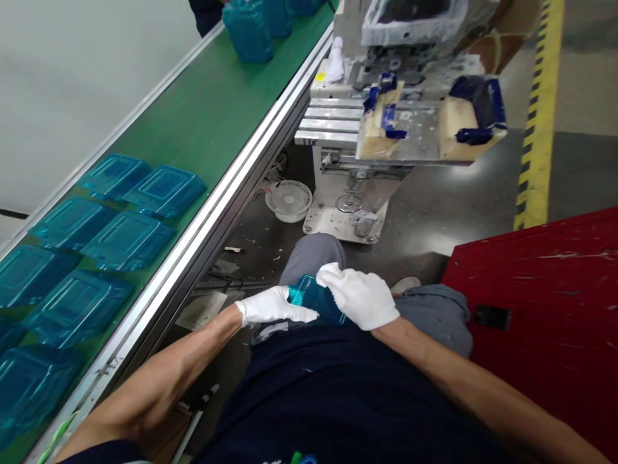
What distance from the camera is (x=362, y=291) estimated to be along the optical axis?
0.321 meters

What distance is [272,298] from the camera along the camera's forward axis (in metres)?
0.344

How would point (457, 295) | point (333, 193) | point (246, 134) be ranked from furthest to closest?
point (333, 193) > point (457, 295) > point (246, 134)

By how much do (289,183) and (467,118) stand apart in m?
0.836

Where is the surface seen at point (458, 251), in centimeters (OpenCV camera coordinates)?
(70.7, 12.3, 102.0)

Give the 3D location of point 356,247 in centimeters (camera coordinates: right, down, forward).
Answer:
(26.6, 11.5, 116.1)

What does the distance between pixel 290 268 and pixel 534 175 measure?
66.89 inches

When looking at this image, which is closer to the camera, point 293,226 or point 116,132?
point 116,132

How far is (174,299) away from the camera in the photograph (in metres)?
0.349

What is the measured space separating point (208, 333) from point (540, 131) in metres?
2.185

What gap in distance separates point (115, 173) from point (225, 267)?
34.74 inches

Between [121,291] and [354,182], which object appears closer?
[121,291]

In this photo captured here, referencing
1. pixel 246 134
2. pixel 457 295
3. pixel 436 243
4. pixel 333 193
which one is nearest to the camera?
pixel 246 134

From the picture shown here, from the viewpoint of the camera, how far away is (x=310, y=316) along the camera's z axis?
0.339 m

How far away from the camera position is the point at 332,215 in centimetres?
108.6

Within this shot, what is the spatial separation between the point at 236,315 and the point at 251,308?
0.026 metres

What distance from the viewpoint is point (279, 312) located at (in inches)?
12.77

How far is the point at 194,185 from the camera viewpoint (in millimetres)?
368

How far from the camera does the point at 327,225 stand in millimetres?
1069

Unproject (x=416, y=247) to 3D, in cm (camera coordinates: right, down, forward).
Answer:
(59.4, 11.3, 117.6)

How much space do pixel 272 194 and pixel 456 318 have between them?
0.950 m

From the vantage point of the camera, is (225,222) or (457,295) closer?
(225,222)

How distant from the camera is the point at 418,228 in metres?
1.215
